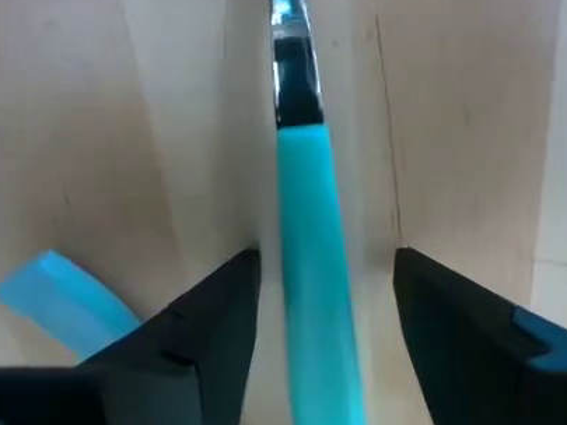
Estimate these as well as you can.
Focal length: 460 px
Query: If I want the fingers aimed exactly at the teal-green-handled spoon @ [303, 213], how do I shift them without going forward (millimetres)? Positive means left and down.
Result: [+9, -22]
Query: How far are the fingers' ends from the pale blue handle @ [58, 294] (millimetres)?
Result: 61
